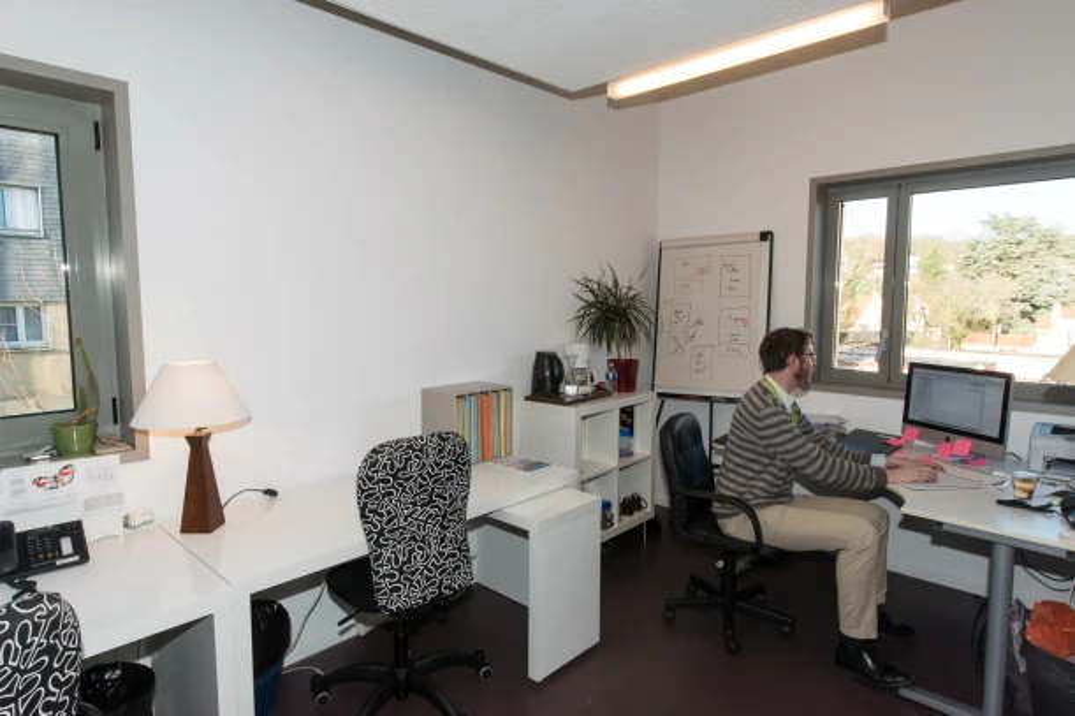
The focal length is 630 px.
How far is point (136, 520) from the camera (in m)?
2.097
